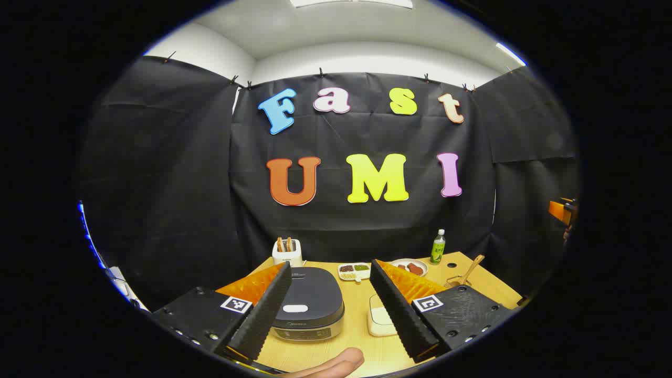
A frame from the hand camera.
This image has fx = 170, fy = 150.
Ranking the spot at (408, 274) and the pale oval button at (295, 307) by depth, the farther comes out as the pale oval button at (295, 307).
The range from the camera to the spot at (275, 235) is 885 millimeters.
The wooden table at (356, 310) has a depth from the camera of 413 millimeters.
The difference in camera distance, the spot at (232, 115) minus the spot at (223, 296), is 772 millimeters.
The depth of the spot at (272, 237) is 886 millimeters.
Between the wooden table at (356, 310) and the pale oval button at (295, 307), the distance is 300 millimeters.
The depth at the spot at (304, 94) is 907 millimeters.
